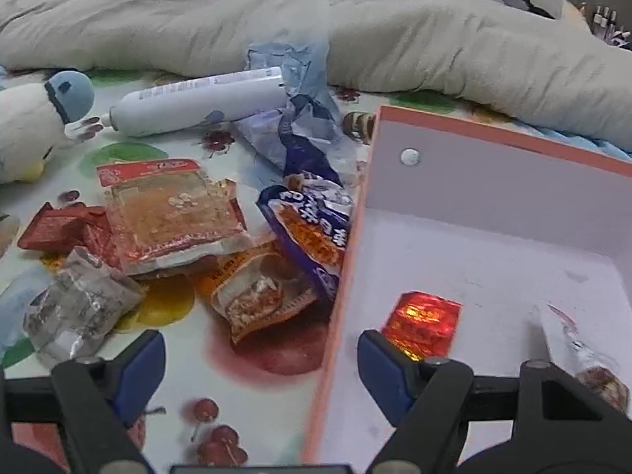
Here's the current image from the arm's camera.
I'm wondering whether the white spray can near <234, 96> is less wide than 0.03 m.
No

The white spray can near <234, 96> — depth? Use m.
0.540 m

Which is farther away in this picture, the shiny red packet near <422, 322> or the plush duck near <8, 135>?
The plush duck

